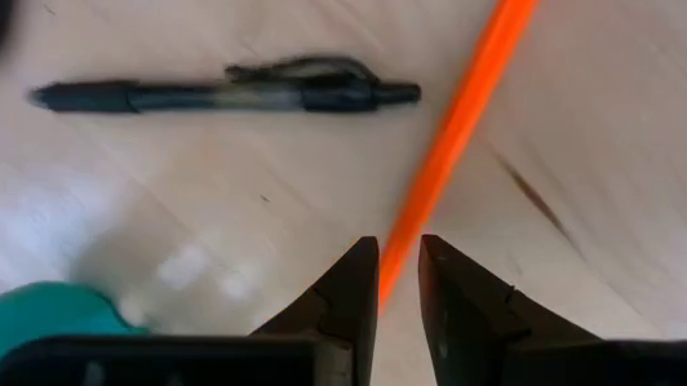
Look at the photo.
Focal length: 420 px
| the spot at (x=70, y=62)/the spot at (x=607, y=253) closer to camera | The spot at (x=607, y=253) |
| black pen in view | Y |
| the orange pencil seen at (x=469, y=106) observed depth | 96 millimetres |
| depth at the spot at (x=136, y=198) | 165 millimetres |
